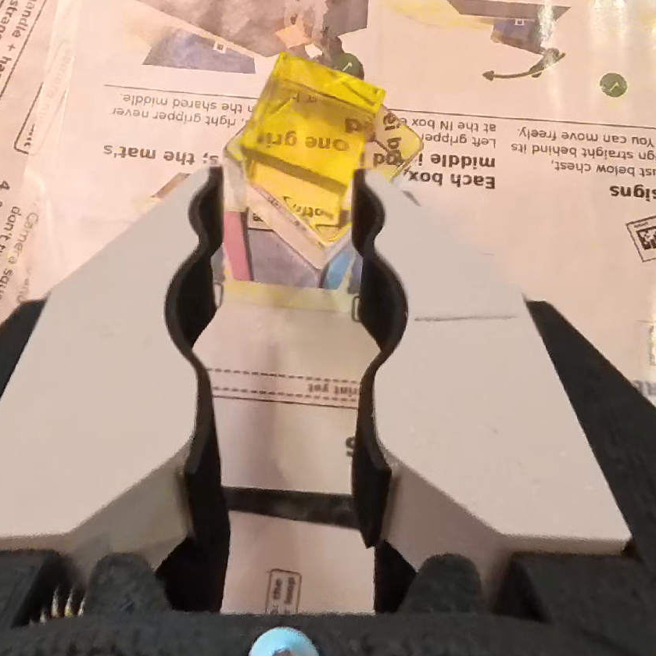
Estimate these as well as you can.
pixel (417, 418) depth estimate: 8.0 centimetres
Euclidean pixel (438, 454)–the laminated printed sheet at (596, 49): 18.4 centimetres
camera range to the laminated printed sheet at (596, 49): 20.3 centimetres
farther target (pixel (439, 292), pixel (47, 593)): pixel (439, 292)
depth at pixel (438, 454): 7.6 centimetres
